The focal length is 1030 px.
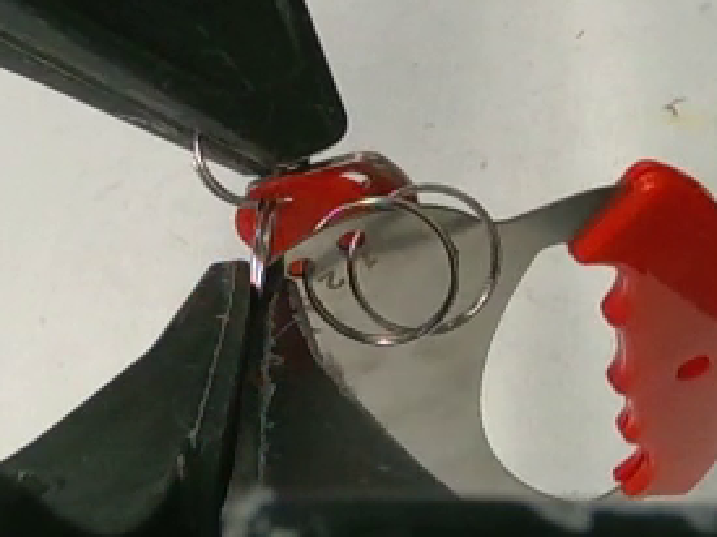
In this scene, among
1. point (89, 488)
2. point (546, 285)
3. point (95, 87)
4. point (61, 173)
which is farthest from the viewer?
point (61, 173)

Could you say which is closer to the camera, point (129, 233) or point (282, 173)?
point (282, 173)

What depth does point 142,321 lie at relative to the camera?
0.558m

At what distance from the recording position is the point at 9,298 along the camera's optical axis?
2.106 ft

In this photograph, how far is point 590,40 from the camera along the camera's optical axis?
45.3 centimetres

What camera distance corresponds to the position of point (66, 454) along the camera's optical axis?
0.082m

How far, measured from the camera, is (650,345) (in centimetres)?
19.4

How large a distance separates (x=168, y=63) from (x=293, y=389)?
0.062 metres

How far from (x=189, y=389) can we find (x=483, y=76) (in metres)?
0.402

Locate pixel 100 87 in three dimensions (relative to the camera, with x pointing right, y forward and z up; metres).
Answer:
(-0.039, 0.149, 0.027)

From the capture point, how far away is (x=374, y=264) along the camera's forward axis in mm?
153

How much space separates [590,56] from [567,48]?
1.3 cm

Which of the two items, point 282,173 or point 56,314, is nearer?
point 282,173

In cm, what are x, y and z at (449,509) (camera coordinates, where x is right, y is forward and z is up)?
(0.3, 3.5, -0.8)

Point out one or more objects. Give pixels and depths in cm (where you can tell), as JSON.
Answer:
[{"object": "keyring", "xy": [494, 251]}, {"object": "keys", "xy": [308, 194], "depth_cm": 15.3}]

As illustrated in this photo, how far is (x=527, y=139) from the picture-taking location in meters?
0.453

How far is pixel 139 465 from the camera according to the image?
8.1 centimetres

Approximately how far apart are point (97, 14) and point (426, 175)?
0.349 metres
